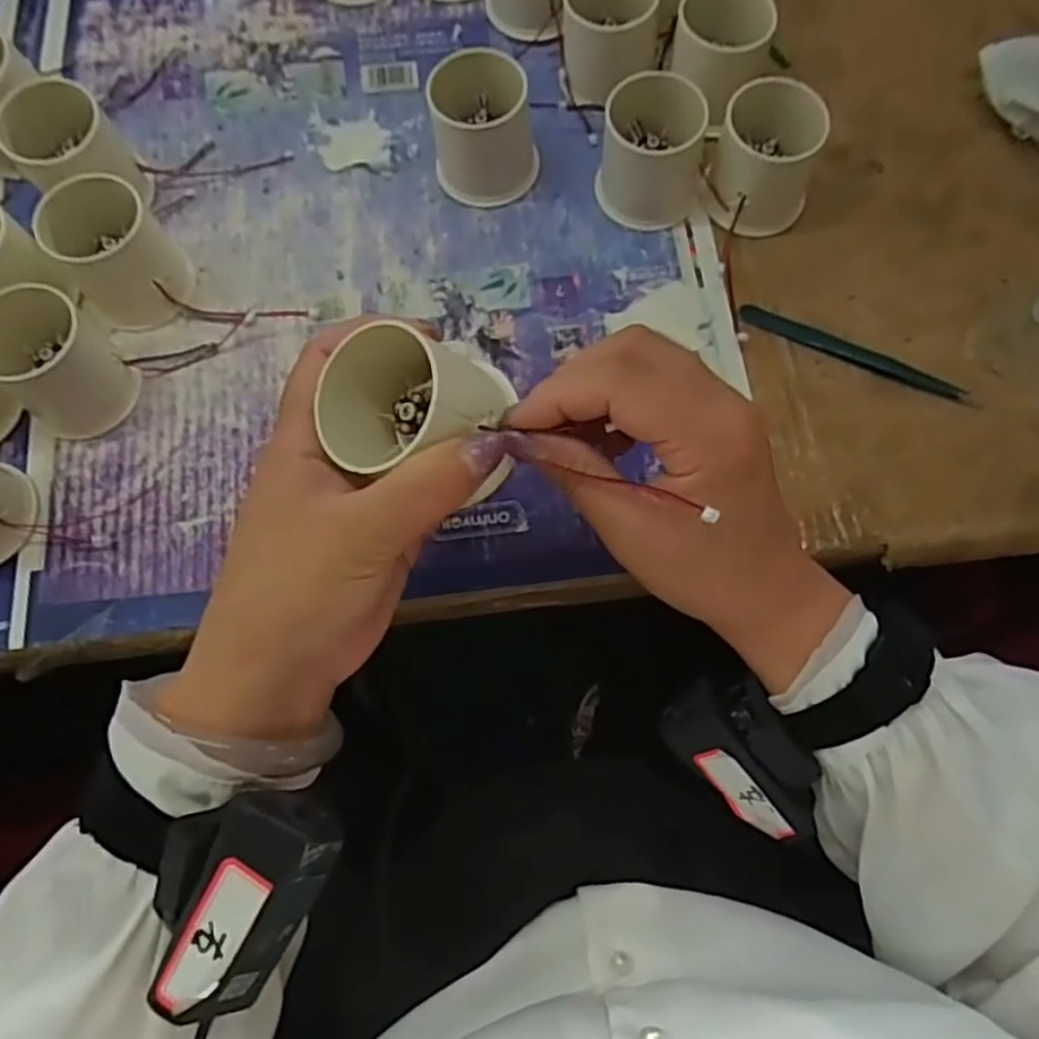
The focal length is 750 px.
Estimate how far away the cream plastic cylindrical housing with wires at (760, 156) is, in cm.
38.6
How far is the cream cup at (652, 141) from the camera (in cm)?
38.6
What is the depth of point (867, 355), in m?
0.38
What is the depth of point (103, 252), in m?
0.35
